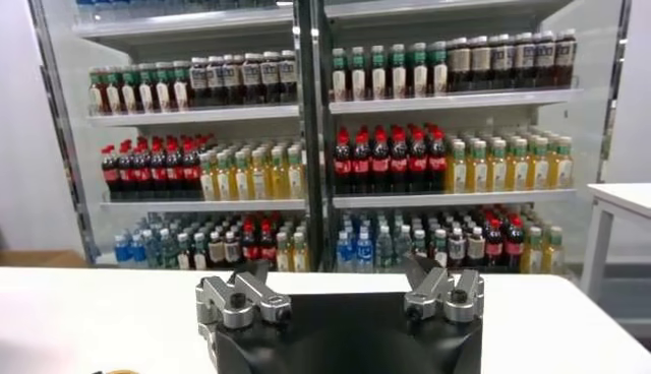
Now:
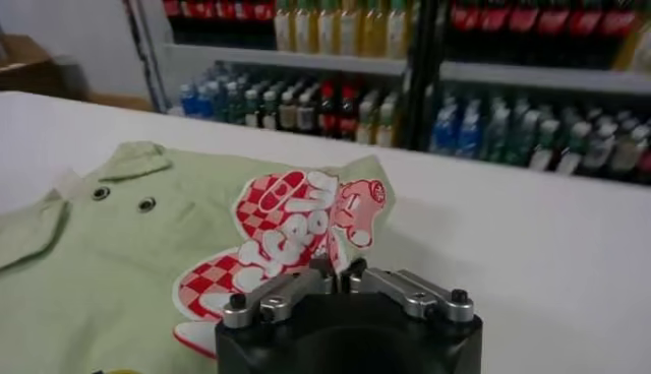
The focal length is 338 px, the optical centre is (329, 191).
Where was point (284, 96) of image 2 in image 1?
[212, 235]
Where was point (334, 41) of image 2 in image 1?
[249, 189]
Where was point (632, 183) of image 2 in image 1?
[487, 267]
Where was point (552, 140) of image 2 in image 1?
[425, 244]
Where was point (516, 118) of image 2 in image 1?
[395, 230]
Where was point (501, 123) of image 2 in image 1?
[387, 235]
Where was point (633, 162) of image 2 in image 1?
[481, 252]
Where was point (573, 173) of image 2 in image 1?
[446, 267]
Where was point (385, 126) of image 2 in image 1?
[299, 250]
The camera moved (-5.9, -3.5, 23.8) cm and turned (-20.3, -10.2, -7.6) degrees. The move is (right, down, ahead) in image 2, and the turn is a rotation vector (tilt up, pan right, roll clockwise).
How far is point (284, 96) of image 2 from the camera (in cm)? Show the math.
Match in image 1: (212, 235)
Lens distortion: small
Corrected for the turn = (212, 235) rotated by (20.3, 10.2, 7.6) degrees = (278, 103)
Disparity in y = 103 - 96 = 7 px, too small to triangulate
Estimated depth: about 120.2 cm
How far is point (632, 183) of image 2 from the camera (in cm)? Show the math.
Match in image 1: (487, 267)
Lens distortion: small
Corrected for the turn = (487, 267) rotated by (20.3, 10.2, 7.6) degrees = (557, 173)
Disparity in x = 557 - 632 = -75 px
Pixels from centre = 557 - 329 = 228 px
Depth = (focal length * move right - pixels from centre * move ahead) / disparity = (338 * (-5.9) - 228 * 23.8) / (-75) = (-1994.2 - 5426.4) / (-75) = -7420.6 / (-75) = 98.9 cm
